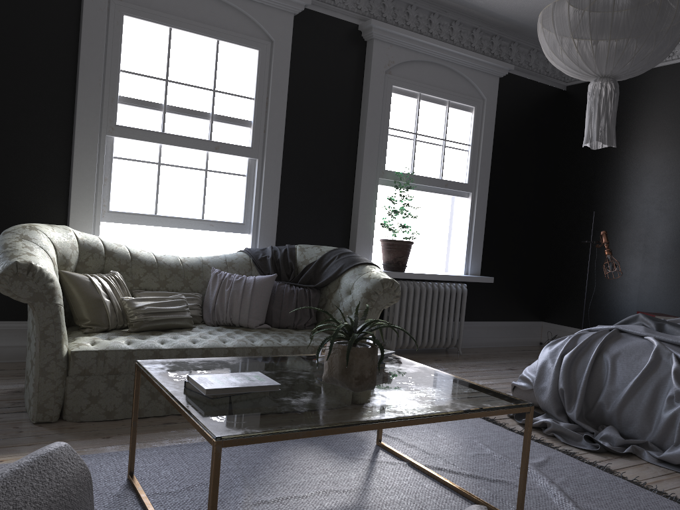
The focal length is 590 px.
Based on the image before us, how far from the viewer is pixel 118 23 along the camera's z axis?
4.86 metres

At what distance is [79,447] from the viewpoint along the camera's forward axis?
3088 mm

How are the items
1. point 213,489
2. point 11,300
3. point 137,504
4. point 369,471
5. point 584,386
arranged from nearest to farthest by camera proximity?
point 213,489, point 137,504, point 369,471, point 584,386, point 11,300

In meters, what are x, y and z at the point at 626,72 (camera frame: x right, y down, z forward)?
(1.58, -1.07, 3.25)

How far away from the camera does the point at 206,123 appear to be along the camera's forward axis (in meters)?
5.34

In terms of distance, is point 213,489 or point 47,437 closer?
point 213,489

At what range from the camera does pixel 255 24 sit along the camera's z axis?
216 inches

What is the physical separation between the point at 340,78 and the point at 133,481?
4620mm

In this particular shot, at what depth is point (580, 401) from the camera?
4095 mm

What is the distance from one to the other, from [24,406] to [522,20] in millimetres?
6355

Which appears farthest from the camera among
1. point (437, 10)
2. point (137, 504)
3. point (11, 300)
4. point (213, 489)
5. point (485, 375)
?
point (437, 10)

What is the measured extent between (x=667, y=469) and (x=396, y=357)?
179 centimetres

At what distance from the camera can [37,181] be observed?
187 inches

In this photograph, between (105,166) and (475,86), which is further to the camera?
(475,86)

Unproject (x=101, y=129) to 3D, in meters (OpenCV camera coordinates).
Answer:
(-1.97, -1.13, 4.87)

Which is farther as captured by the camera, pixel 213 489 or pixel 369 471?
pixel 369 471

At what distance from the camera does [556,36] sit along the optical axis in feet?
10.6

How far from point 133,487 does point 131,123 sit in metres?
3.33

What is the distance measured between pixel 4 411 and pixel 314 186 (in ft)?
11.5

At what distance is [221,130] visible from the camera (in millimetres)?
5411

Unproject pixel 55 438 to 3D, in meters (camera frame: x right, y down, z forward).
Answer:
(-1.54, 0.93, 3.19)

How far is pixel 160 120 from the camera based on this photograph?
5118mm

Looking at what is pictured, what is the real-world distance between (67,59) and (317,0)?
2470 millimetres
